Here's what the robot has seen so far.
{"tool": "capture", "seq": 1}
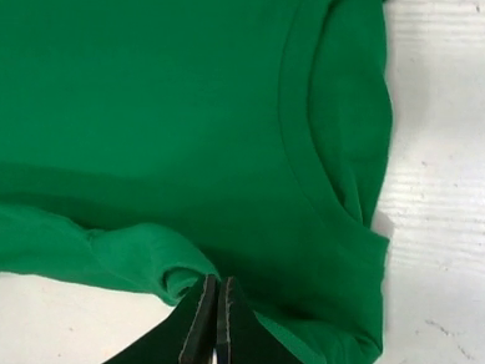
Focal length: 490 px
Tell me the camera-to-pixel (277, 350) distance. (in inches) 3.5
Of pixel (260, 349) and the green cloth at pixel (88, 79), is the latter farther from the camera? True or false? true
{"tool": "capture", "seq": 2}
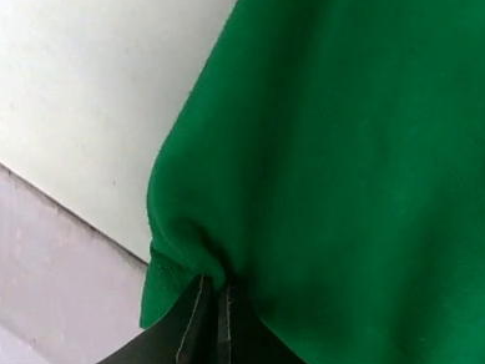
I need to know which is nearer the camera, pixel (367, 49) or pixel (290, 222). pixel (367, 49)
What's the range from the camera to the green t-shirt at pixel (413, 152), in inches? 4.1
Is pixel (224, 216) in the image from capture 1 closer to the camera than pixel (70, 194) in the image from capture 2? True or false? false
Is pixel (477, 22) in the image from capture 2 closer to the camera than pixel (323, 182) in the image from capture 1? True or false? true
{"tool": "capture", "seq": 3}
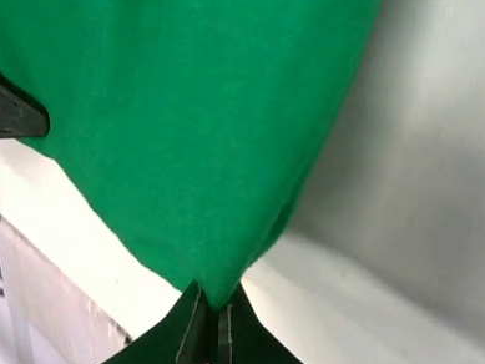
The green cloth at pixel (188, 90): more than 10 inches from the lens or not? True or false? false
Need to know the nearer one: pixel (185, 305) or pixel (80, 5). pixel (185, 305)
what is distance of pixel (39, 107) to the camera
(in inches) 9.8
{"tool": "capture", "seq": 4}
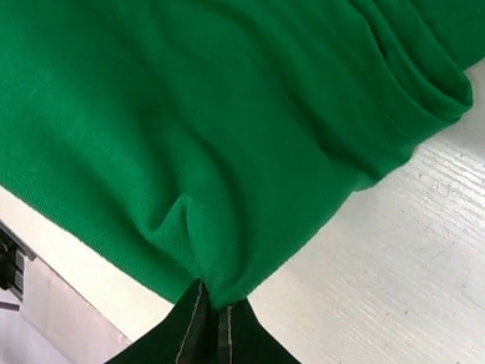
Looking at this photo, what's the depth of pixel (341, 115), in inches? 8.2
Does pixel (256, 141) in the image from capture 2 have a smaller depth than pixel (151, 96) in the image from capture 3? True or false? true
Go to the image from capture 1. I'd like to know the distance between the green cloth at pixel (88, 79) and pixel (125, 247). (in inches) 4.8
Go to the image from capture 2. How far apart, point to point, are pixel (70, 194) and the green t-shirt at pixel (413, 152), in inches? 4.0
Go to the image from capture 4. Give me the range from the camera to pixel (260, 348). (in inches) 3.5
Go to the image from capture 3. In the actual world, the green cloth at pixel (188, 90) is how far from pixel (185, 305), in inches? 3.5
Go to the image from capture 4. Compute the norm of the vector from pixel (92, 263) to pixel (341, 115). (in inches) 10.5
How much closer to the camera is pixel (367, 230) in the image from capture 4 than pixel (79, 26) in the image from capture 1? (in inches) 3.9
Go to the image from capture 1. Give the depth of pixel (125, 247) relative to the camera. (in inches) 13.6
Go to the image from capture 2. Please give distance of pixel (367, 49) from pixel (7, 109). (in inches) 4.0
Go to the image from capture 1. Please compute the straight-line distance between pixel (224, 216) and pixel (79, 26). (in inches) 6.4
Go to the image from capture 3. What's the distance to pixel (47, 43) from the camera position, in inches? 9.0
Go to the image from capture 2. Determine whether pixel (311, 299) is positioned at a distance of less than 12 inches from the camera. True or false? true
